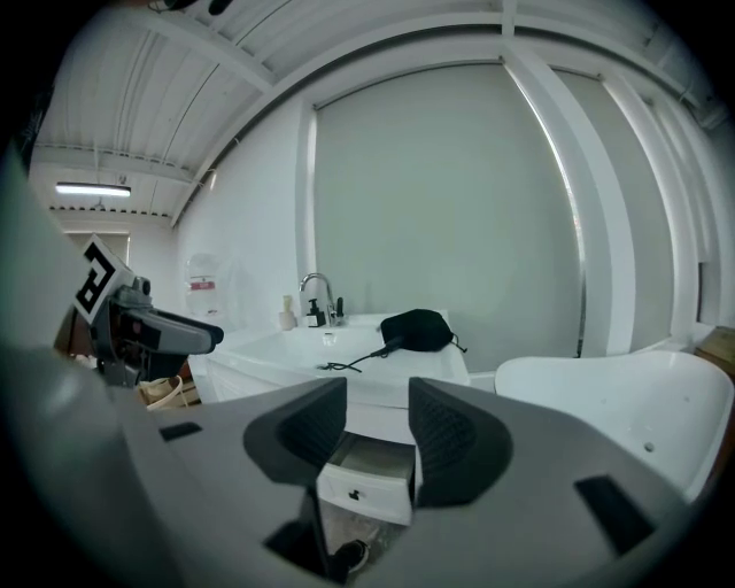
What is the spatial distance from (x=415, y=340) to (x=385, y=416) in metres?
0.229

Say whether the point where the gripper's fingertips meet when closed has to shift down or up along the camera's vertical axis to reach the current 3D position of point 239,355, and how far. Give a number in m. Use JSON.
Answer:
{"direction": "down", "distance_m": 0.138}

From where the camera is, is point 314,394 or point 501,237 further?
point 501,237

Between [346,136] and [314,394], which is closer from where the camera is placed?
[314,394]

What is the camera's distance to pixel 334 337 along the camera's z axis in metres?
0.739

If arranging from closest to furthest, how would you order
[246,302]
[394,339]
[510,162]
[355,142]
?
[394,339], [510,162], [355,142], [246,302]

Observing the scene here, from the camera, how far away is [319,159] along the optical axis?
1078 millimetres

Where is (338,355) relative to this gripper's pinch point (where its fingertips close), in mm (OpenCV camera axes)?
(-132, 224, 611)

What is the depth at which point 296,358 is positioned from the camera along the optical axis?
773mm

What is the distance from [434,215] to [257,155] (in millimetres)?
1568

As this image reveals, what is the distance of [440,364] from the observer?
0.344 m

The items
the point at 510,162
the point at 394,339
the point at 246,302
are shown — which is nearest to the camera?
the point at 394,339

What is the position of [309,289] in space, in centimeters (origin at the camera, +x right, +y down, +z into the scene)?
(-37.1, -0.9, 102.2)

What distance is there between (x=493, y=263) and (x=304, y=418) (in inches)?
36.12

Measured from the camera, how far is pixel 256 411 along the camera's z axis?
0.054m

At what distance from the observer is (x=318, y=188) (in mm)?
1085

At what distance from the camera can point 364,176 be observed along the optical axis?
94.8 centimetres

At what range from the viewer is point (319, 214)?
1081mm

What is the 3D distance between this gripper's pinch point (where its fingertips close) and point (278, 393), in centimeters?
5.1

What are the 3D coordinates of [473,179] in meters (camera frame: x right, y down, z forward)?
(0.530, -0.574, 0.721)

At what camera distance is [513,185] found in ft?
2.105

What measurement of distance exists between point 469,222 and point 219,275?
1.820m

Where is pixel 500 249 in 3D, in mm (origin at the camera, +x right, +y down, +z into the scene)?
(619, -199, 703)

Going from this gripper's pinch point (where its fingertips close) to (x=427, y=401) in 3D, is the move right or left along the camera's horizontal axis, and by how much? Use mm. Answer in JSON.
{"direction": "right", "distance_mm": 39}

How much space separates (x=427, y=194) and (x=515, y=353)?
922mm

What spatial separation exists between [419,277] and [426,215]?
324 millimetres

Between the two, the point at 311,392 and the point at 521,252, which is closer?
the point at 311,392
